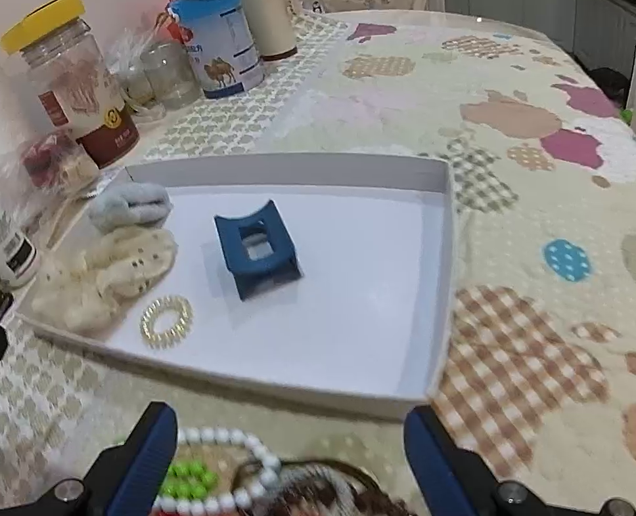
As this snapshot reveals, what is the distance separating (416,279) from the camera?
27.3 cm

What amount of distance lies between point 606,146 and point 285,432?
0.443 meters

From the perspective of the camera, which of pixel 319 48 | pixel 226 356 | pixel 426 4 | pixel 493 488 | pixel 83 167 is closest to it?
pixel 493 488

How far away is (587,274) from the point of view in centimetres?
25.4

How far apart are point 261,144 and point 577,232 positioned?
33.7cm

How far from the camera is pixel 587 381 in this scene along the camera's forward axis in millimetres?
200

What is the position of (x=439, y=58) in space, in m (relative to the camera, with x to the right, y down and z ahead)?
(0.196, -0.321, 0.566)

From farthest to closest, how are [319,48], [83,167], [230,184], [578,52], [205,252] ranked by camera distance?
[578,52] > [319,48] > [83,167] > [230,184] > [205,252]

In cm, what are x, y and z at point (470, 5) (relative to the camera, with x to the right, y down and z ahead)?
(118.9, -196.5, 249.7)

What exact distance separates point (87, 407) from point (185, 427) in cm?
8.7

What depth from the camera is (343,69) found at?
56.9 centimetres

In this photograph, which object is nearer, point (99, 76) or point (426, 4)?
point (99, 76)

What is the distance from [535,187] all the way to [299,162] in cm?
21.7

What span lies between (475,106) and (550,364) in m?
0.340

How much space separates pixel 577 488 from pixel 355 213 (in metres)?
0.258

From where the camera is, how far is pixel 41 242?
0.395 m

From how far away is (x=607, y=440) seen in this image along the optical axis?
0.565 ft

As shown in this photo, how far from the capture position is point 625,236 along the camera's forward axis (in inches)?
10.68

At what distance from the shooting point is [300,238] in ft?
1.044

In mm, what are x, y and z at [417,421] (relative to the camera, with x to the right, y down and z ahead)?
(29, 45, 104)

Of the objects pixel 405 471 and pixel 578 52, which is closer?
pixel 405 471

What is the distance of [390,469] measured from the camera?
0.189 meters

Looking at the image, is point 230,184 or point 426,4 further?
point 426,4
